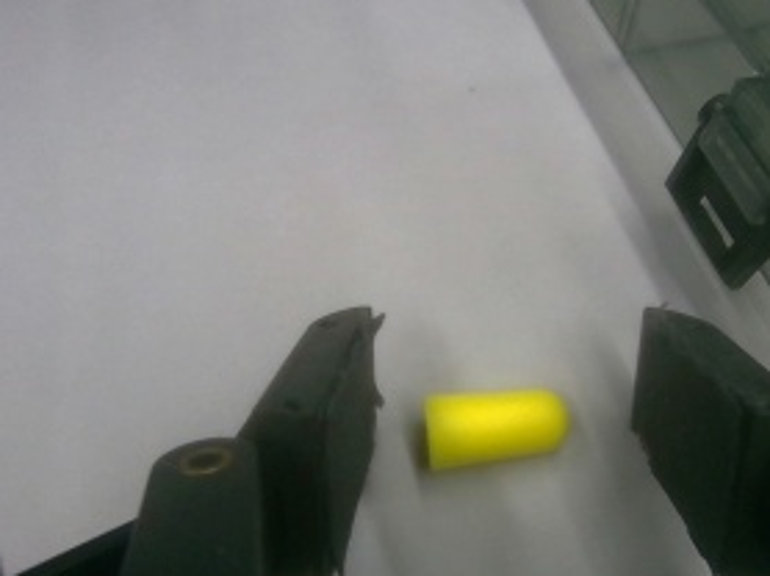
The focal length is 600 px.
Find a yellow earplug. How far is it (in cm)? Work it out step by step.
Pixel: (505, 425)
Edges: (426, 433), (565, 423)
Size in pixels = sqrt((565 - 426)**2 + (433 - 423)**2) = 139 px
Physical size ~ 2.3 cm
Depth = focal length * physical size / size in pixels = 600 * 2.3 / 139 = 9.9 cm
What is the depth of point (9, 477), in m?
0.11
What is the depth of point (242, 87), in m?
0.15
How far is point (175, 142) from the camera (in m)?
0.14
